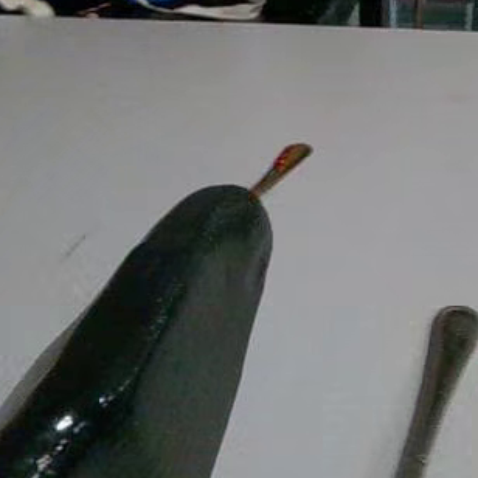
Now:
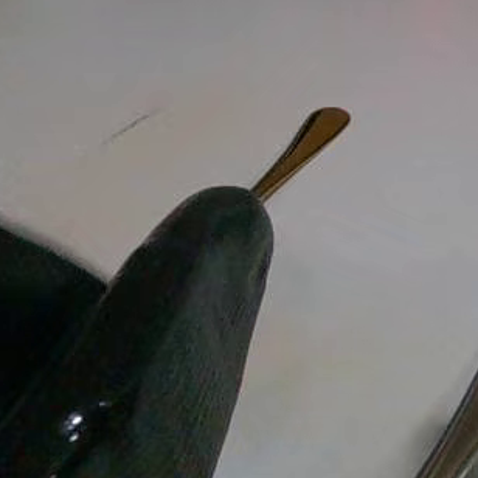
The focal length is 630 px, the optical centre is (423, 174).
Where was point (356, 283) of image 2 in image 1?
[320, 330]
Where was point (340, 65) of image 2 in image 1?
[242, 166]
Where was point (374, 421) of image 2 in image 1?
[367, 415]
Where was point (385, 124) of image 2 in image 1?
[298, 209]
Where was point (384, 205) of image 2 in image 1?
[320, 271]
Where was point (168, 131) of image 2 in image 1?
[117, 246]
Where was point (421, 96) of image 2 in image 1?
[318, 181]
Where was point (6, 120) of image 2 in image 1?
out of view
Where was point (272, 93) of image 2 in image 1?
hidden
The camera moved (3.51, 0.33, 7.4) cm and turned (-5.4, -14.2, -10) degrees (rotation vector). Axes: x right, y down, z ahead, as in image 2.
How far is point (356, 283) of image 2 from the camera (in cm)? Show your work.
Match in image 1: (320, 330)
Lens distortion: small
Without the rotation = (320, 330) rotated by (5.4, 14.2, 10) degrees = (457, 260)
Shift in x = 457 - 356 = 101 px
Pixels from centre = 457 - 423 = 34 px
Depth = (focal length * move right - pixels from centre * move ahead) / shift = (630 * 3.51 - 34 * 7.4) / 101 = (2211.3 - 251.6) / 101 = 1959.7 / 101 = 19.4 cm
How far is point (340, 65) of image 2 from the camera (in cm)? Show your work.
Match in image 1: (242, 166)
Lens distortion: small
Without the rotation = (242, 166) rotated by (5.4, 14.2, 10) degrees = (411, 91)
Shift in x = 411 - 340 = 71 px
Pixels from centre = 411 - 423 = -12 px
Depth = (focal length * move right - pixels from centre * move ahead) / shift = (630 * 3.51 - (-12) * 7.4) / 71 = (2211.3 - (-88.8)) / 71 = 2300.1 / 71 = 32.4 cm
